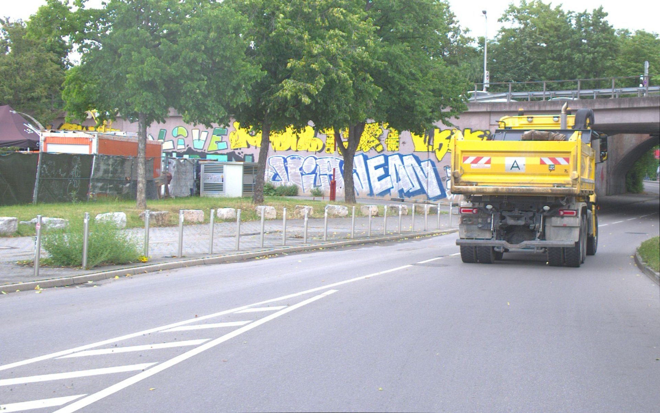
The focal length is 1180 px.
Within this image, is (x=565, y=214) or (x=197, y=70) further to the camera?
(x=197, y=70)

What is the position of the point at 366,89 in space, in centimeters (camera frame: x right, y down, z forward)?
(146, -421, 4431)

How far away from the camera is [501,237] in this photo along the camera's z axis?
76.6 ft

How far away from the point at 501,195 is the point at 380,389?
14271mm

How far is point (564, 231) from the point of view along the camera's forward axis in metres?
23.3

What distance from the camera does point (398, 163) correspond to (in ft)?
216

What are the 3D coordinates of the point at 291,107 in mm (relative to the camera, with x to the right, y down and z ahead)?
(-1308, -3410, 42644)

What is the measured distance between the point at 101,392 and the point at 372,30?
117ft

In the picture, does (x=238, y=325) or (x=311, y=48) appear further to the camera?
(x=311, y=48)

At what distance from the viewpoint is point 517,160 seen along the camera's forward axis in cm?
2288

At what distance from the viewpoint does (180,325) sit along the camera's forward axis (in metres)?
12.8

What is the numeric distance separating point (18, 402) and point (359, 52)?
34776 millimetres

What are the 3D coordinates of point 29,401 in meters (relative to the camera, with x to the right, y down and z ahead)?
(-2.09, 1.39, 8.27)

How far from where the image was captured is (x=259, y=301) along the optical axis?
15701 millimetres

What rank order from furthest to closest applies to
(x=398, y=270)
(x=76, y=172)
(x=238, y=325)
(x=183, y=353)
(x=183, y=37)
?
1. (x=76, y=172)
2. (x=183, y=37)
3. (x=398, y=270)
4. (x=238, y=325)
5. (x=183, y=353)

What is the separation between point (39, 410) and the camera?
7843mm

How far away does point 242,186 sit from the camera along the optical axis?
52753 mm

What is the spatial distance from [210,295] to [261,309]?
1991 mm

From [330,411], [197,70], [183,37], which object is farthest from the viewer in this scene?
[183,37]

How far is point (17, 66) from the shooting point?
2704 inches

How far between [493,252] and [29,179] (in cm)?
1954

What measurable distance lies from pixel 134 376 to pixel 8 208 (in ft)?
77.5
